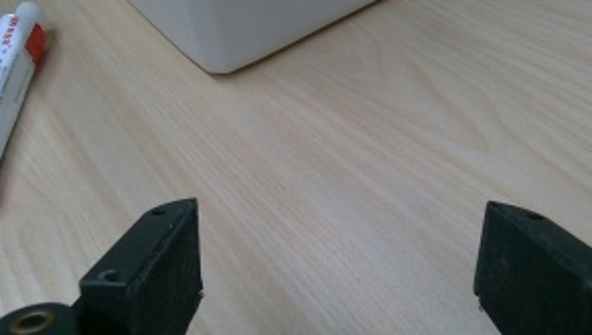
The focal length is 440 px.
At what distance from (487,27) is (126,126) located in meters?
0.192

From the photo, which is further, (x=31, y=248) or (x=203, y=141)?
(x=203, y=141)

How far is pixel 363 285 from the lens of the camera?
0.490ft

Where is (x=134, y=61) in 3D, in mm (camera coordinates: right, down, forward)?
(-86, -56, 238)

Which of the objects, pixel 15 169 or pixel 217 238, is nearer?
pixel 217 238

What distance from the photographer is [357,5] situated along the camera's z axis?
244 millimetres

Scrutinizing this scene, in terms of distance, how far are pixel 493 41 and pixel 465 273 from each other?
13.7 cm

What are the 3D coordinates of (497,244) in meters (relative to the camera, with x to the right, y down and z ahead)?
(0.042, 0.016, 0.091)

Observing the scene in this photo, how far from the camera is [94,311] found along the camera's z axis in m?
0.065

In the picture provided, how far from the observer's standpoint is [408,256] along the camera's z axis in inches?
6.10

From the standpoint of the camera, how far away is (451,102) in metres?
0.204

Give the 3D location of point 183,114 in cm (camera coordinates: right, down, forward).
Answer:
(-5.3, -2.5, 20.9)

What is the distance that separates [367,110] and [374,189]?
0.045 meters

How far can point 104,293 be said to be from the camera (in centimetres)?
6.4

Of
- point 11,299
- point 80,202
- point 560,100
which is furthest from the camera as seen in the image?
point 560,100

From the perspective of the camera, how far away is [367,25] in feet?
0.808

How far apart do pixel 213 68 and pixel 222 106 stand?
0.066 feet

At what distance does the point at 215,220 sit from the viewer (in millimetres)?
170

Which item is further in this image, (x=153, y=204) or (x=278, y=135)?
(x=278, y=135)

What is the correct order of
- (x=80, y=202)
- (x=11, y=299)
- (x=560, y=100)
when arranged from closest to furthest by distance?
(x=11, y=299) < (x=80, y=202) < (x=560, y=100)

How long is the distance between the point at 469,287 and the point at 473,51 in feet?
0.430

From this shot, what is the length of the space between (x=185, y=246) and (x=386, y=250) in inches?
3.52

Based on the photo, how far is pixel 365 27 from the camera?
24.5 centimetres
